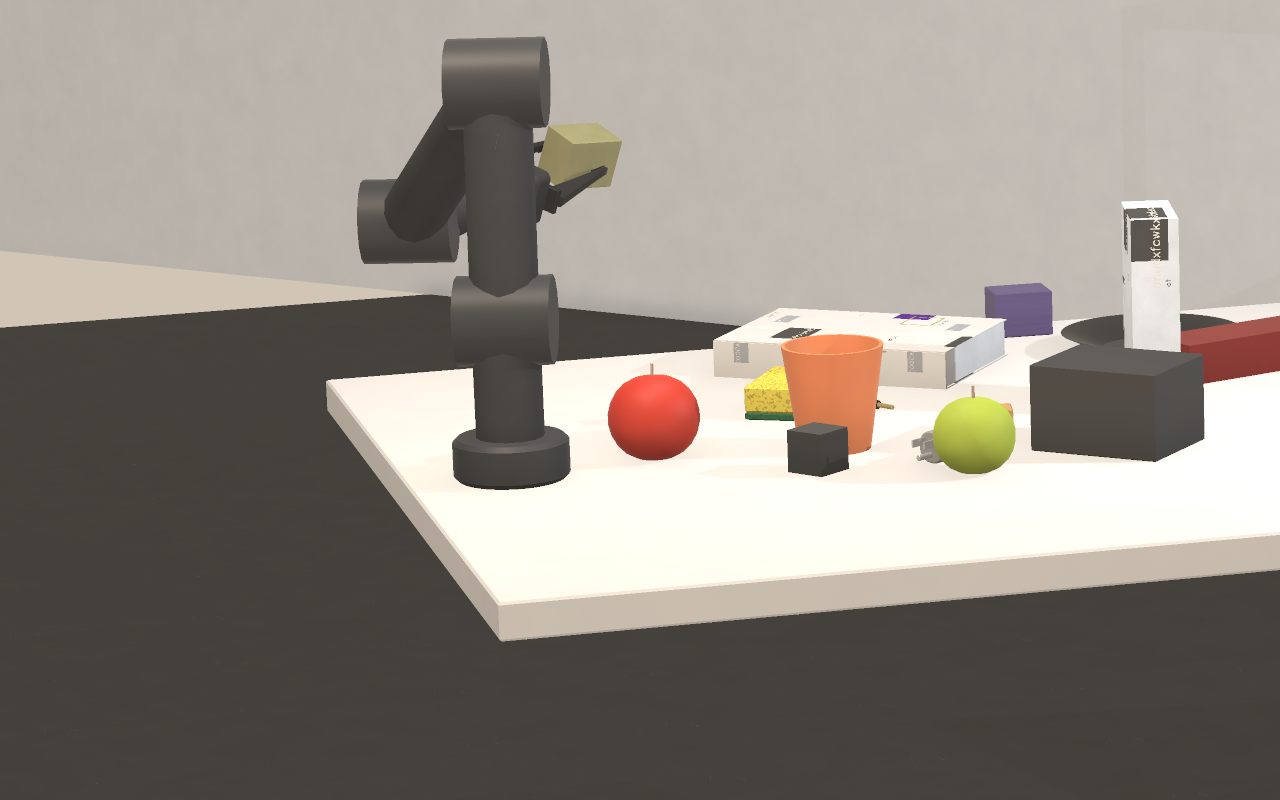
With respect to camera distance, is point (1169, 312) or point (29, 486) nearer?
point (1169, 312)

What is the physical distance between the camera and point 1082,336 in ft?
14.909

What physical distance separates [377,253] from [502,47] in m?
0.372

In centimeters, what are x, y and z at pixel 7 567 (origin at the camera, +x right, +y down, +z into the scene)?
(-88.5, 23.4, 708.5)

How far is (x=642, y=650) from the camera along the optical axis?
6508 mm

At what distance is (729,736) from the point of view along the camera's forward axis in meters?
6.099

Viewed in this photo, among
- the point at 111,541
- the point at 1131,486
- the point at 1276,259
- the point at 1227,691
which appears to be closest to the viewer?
the point at 1131,486

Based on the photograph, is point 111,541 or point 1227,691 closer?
point 1227,691

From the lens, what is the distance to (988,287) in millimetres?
4637

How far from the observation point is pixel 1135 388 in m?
4.094

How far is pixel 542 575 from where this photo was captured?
3.808 metres

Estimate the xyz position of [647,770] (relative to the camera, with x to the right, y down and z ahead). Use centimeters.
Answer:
(0.9, 43.7, 597.0)

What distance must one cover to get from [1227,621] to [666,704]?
78.4 cm

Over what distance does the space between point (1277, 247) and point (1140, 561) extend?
4157 mm

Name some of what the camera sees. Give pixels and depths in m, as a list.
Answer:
- cup [835, 383]: 4.144 m
- box [1117, 402]: 4.105 m

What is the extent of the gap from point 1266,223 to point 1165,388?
12.719 ft

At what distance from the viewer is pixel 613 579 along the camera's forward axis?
378.7 centimetres

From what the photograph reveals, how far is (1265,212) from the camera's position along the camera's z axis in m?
7.926
